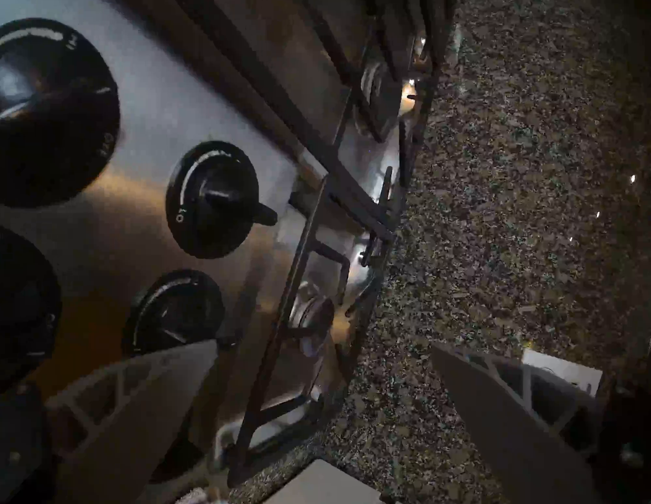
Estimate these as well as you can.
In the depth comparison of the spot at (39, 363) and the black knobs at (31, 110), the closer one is the black knobs at (31, 110).
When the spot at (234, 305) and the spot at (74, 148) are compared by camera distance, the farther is the spot at (234, 305).
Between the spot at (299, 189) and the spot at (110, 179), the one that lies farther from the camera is the spot at (299, 189).
